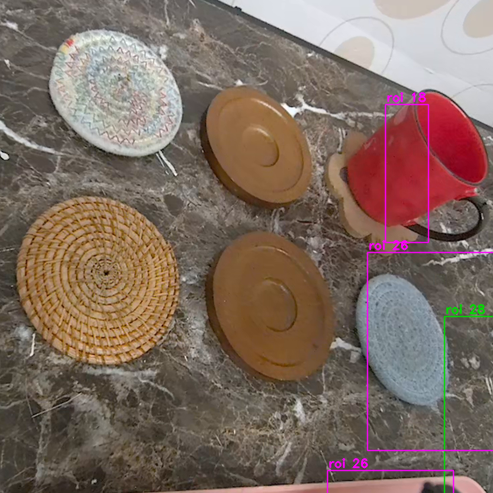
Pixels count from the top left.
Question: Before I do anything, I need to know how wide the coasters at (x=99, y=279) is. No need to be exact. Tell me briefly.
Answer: Best guess: 4 inches.

